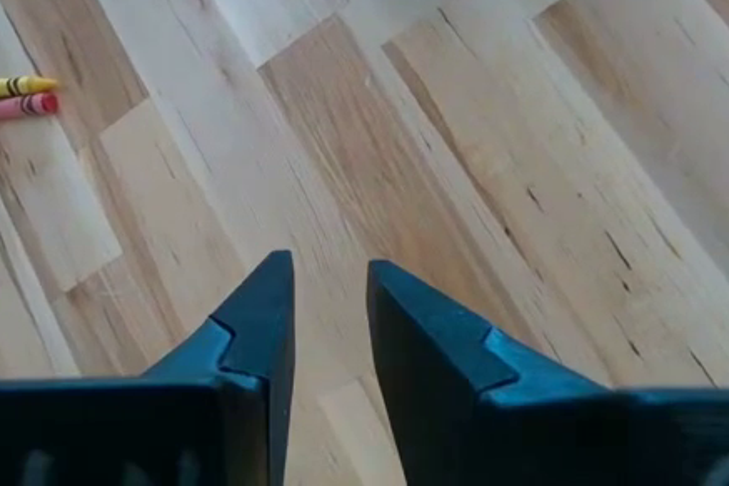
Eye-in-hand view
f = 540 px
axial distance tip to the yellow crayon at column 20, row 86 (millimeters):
144
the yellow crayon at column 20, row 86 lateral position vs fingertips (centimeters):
13.1 to the left
